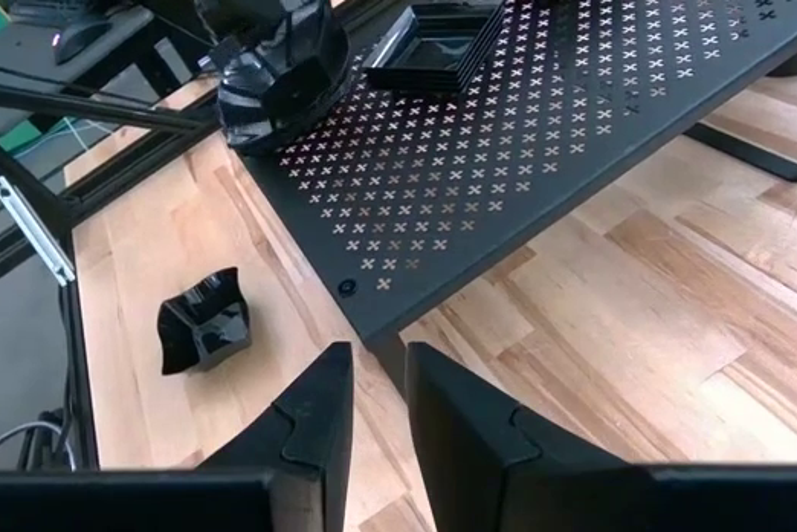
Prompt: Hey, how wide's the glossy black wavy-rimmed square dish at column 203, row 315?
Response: 0.080 m

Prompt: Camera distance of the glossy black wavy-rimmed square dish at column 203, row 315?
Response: 0.449 m

